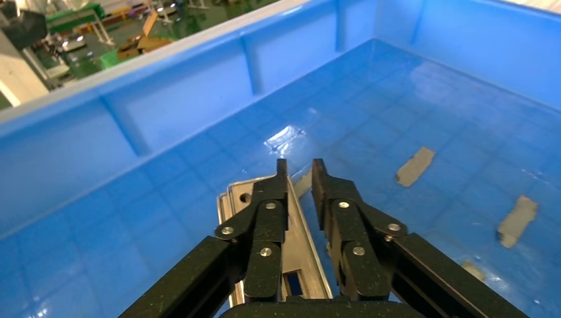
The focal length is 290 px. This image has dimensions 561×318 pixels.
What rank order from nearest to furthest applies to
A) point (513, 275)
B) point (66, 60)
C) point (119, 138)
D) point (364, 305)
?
point (364, 305), point (513, 275), point (119, 138), point (66, 60)

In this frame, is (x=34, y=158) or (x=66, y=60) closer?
(x=34, y=158)

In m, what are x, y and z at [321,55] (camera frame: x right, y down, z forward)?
(0.044, -0.117, 0.314)

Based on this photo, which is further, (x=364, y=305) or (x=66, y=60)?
(x=66, y=60)

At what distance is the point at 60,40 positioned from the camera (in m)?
2.674

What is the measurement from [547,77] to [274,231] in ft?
0.985

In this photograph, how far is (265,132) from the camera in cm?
25.4

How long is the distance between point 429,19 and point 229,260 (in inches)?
12.71

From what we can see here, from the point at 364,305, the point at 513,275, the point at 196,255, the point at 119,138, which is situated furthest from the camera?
the point at 119,138

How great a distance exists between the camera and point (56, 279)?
0.176 m

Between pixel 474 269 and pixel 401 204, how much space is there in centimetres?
5.5

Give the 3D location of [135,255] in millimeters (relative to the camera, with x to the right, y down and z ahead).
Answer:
(-94, 60, 184)

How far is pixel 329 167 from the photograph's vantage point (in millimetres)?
224

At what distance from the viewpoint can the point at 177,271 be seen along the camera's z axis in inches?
3.37

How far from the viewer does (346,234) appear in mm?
100

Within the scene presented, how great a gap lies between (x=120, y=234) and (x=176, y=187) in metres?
0.048

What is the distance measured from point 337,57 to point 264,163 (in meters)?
0.176

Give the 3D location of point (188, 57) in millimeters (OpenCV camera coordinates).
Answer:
(-70, -78, 215)

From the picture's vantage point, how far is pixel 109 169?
220 mm

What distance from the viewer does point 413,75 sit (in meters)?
0.302

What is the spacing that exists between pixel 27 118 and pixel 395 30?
1.159 feet

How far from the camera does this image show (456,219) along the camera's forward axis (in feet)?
0.623

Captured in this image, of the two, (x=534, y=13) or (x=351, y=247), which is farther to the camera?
(x=534, y=13)
